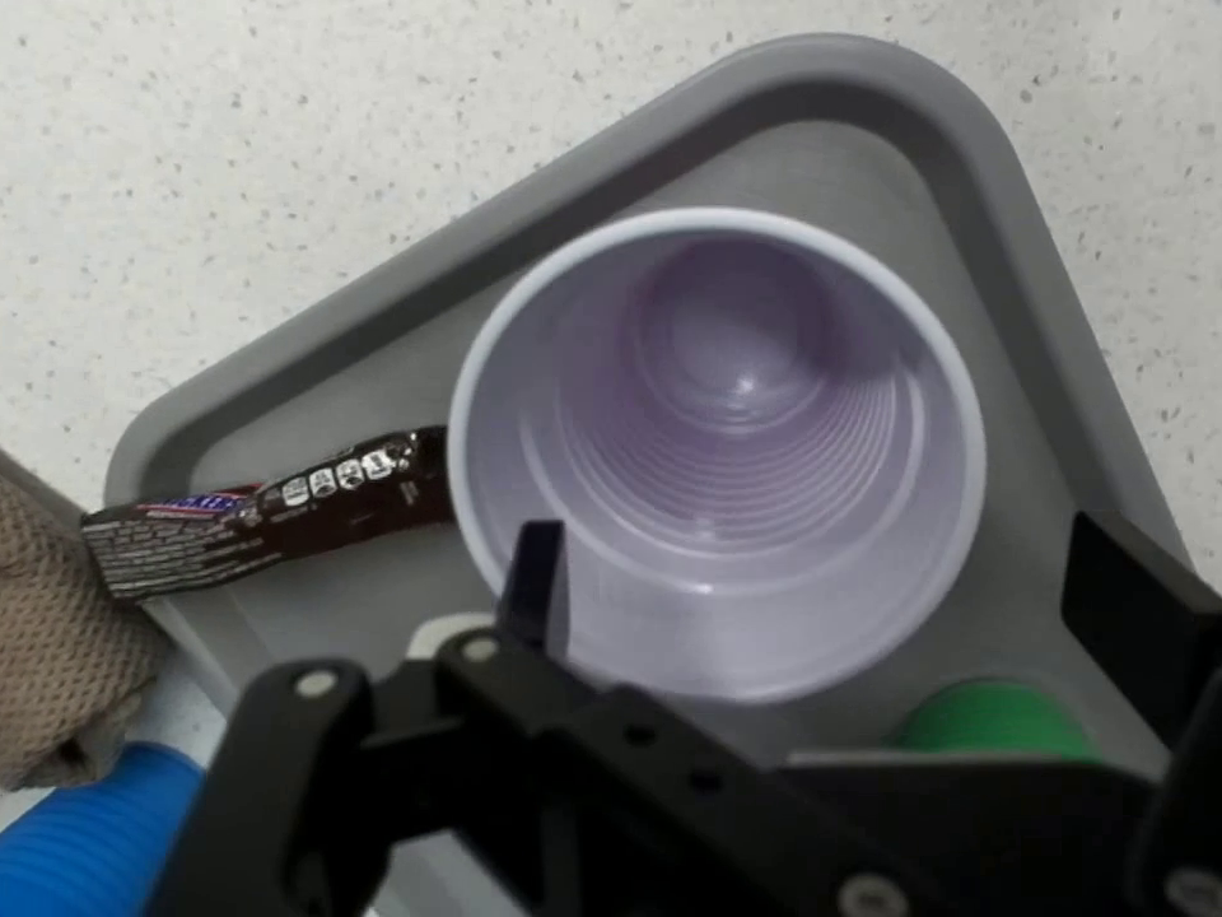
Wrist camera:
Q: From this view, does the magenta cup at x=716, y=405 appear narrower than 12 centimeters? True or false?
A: true
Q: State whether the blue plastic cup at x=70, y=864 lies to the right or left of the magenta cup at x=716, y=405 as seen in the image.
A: left
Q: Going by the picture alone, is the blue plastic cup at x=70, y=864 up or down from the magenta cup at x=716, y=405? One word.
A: down
